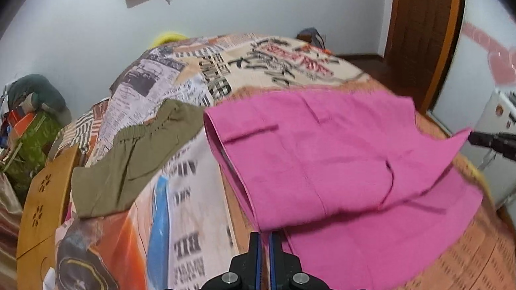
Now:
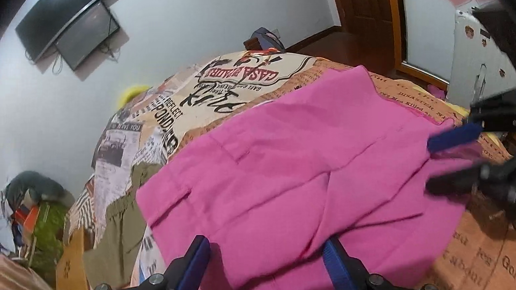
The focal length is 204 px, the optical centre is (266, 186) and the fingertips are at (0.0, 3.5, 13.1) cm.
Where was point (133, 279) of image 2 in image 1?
[134, 207]
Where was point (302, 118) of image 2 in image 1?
[365, 116]
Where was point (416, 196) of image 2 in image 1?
[441, 199]
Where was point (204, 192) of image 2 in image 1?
[291, 132]
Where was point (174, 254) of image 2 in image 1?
[254, 172]
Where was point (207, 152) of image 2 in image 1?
[292, 104]
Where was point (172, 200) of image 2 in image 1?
[260, 126]
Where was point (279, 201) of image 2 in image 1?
[358, 164]
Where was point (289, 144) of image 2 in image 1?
[358, 129]
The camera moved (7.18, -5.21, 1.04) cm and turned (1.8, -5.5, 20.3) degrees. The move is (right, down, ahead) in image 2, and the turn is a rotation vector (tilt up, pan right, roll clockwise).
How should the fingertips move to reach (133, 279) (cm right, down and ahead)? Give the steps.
Same point in image 1: (134, 207)
Lens distortion: too large to triangulate
Depth ≈ 24.8 cm
Right of the camera ≈ -21.1 cm
Down from the camera ≈ 14.7 cm
Offset = (right, down, depth) - fingertips = (-21.1, 14.7, 24.8) - (0.0, 3.5, 13.1) = (-21.1, 11.2, 11.7) cm
Between the fingers? no
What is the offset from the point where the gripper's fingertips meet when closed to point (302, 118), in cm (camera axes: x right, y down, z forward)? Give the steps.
Same point in image 1: (365, 116)
Lens distortion: too large to triangulate
Depth ≈ 20.8 cm
Right of the camera ≈ 3.9 cm
Down from the camera ≈ -7.4 cm
Offset = (right, down, depth) - fingertips = (3.9, -7.4, 20.8) - (0.0, 3.5, 13.1) = (3.9, -10.9, 7.7) cm
Between the fingers? no
